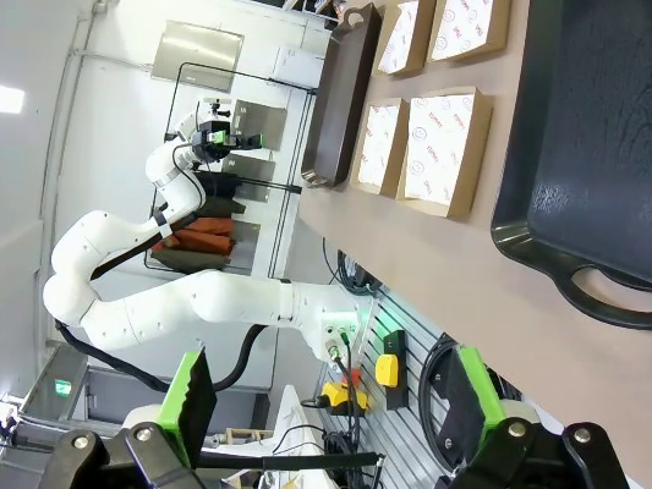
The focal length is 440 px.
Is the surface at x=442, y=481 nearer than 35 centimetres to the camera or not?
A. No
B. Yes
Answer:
A.
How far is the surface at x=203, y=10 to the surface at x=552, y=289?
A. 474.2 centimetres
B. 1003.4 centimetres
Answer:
A.
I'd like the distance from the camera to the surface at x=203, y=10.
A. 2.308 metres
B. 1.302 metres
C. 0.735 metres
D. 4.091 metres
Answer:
D.
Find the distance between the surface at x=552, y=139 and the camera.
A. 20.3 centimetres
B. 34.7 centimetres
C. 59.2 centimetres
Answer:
B.
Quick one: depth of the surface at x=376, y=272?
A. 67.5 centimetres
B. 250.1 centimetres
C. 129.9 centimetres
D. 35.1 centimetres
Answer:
A.
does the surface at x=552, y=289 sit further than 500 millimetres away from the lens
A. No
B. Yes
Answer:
A.
